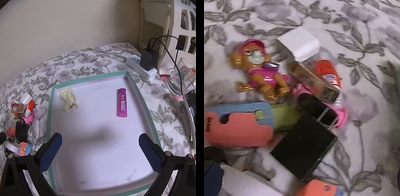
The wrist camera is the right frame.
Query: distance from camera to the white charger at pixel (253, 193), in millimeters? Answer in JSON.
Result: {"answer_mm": 148}
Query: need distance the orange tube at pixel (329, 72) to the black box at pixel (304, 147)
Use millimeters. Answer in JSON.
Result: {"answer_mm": 98}
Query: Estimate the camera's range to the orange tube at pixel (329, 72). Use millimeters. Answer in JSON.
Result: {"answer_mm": 243}
